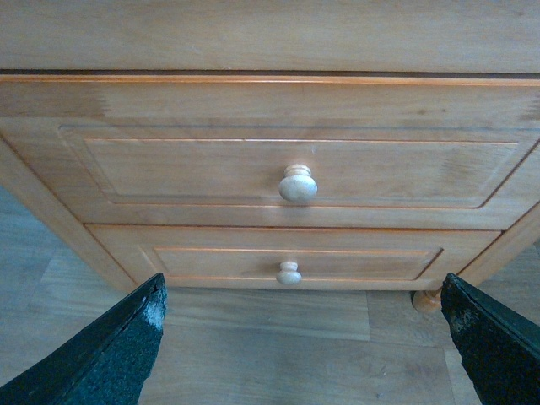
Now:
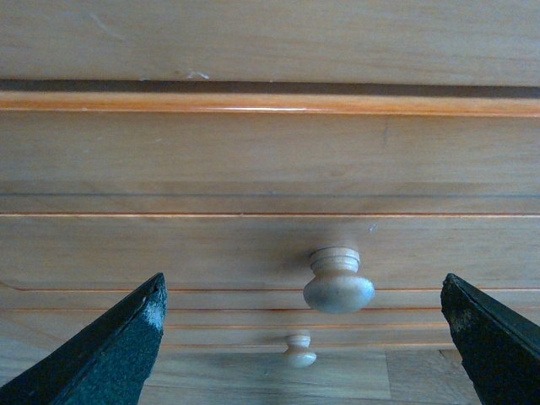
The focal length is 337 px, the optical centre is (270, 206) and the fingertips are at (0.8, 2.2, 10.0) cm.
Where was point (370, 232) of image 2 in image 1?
[312, 152]
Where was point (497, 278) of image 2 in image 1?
[401, 194]
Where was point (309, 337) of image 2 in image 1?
[296, 263]
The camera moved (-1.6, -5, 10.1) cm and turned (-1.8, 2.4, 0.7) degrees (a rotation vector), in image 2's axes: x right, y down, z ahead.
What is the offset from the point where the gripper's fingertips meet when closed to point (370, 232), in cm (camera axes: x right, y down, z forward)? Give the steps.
Match in image 1: (312, 152)
Lens distortion: small
Corrected for the turn = (312, 152) rotated by (1.8, -2.4, -0.7) degrees = (297, 141)
Disparity in y = 141 - 232 = -91 px
Pixels from centre = 141 - 206 = -65 px
Depth = (focal length · move down - pixels from centre · move ahead) / disparity = (337 · (-5) - (-65) · 10.1) / (-91) = (-1685 - (-656.5)) / (-91) = -1028.5 / (-91) = 11.3 cm
Right of the camera = (x - centre x) · depth / focal length = (370 - 270) · 11.3 / 337 = 3.4 cm
Down from the camera = (y - centre y) · depth / focal length = (232 - 206) · 11.3 / 337 = 0.9 cm
Offset = (right, down, depth) - fingertips = (3.4, 0.9, 11.3) - (0.8, 2.2, 10.0) = (2.6, -1.3, 1.3) cm
Would closing now pinch that exact spot? no
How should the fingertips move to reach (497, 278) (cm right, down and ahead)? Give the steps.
Match in image 1: (401, 194)
Lens distortion: small
Corrected for the turn = (401, 194) rotated by (1.8, -2.4, -0.7) degrees = (385, 182)
Disparity in x = 385 - 497 = -112 px
Pixels from centre = 385 - 270 = 115 px
Depth = (focal length · move right - pixels from centre · move ahead) / disparity = (337 · (-1.6) - 115 · 10.1) / (-112) = (-539.2 - 1161.5) / (-112) = -1700.7 / (-112) = 15.2 cm
Right of the camera ≈ 10.4 cm
Down from the camera ≈ 3.3 cm
Offset = (right, down, depth) - fingertips = (10.4, 3.3, 15.2) - (0.8, 2.2, 10.0) = (9.6, 1.1, 5.2) cm
Would closing now pinch that exact spot? no
